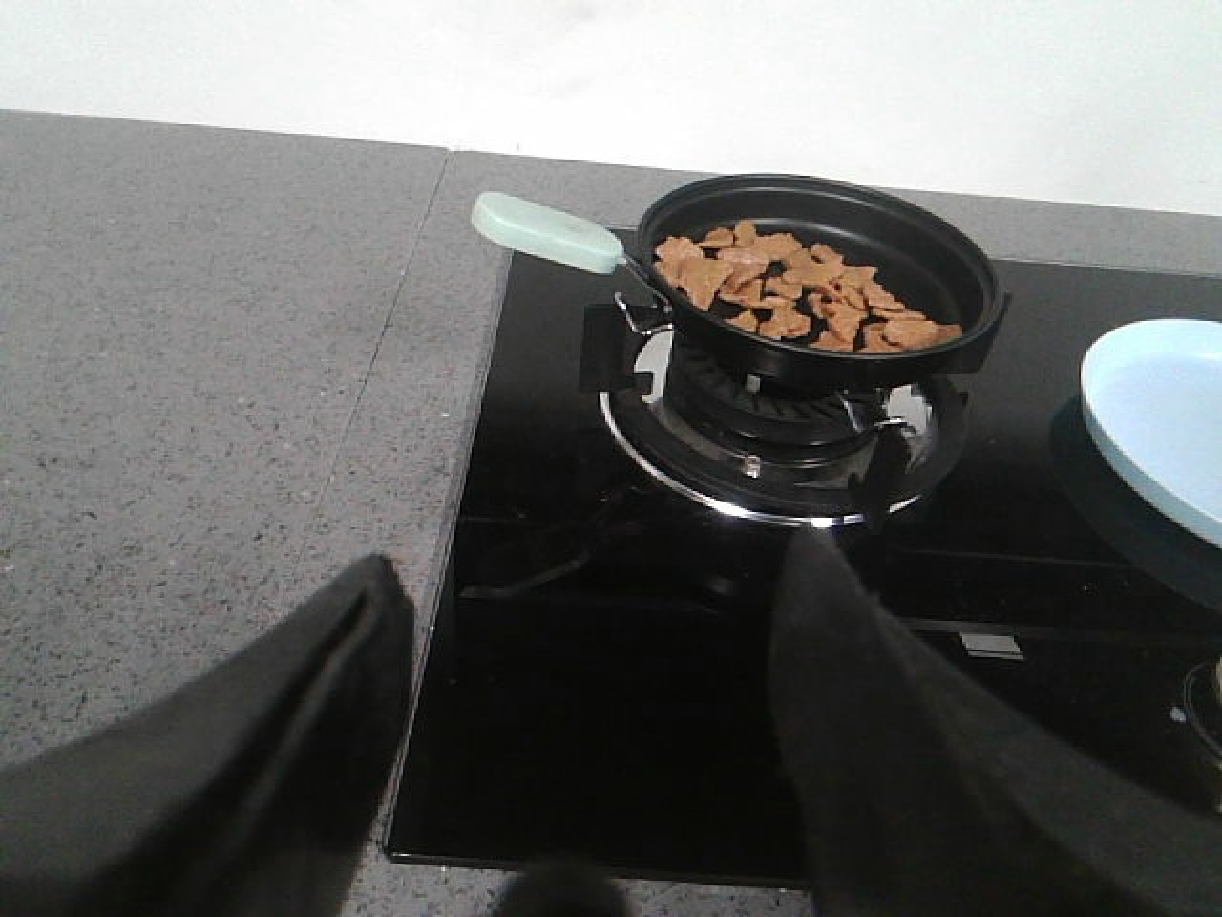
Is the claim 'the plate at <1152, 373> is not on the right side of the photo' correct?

no

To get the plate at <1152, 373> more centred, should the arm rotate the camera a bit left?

no

